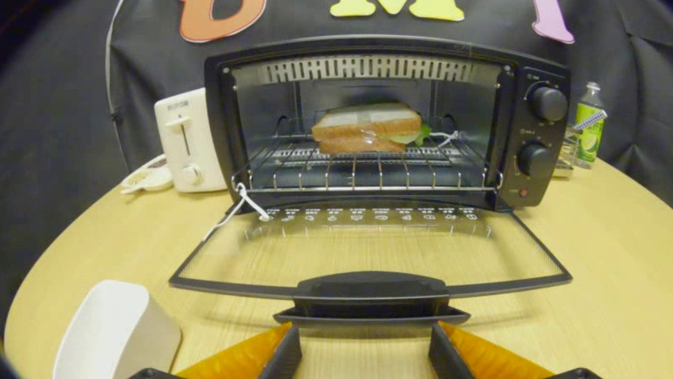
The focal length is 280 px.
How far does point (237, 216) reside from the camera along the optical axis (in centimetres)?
29.3

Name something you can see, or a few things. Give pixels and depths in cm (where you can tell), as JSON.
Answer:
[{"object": "wire rack", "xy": [362, 171]}, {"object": "dark handle", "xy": [371, 286], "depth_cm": 13.7}, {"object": "wrapped sandwich", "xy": [366, 127], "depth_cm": 25.0}, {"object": "black toaster oven", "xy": [536, 125], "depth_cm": 18.9}, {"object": "bottle", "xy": [588, 147], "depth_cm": 34.7}, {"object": "small white dish", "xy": [146, 180], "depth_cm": 40.4}]

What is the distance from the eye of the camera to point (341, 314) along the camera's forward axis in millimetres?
134

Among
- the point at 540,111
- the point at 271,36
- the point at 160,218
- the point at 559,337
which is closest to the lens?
the point at 559,337

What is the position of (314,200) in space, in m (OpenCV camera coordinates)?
(-0.020, 0.011, 0.253)

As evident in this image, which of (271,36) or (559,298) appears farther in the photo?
(271,36)

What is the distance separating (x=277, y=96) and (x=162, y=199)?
240mm

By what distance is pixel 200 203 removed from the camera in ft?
1.111

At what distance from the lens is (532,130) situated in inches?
7.57

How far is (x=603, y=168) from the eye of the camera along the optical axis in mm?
416

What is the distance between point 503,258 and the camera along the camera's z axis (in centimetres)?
20.0

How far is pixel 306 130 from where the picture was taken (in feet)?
1.387

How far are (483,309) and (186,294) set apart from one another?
0.224 metres

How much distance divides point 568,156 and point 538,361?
1.316 ft

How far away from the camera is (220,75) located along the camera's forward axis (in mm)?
205

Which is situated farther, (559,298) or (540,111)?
(540,111)

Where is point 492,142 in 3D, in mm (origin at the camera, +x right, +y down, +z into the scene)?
(135, -53, 217)

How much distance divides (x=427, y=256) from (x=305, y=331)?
12.1cm
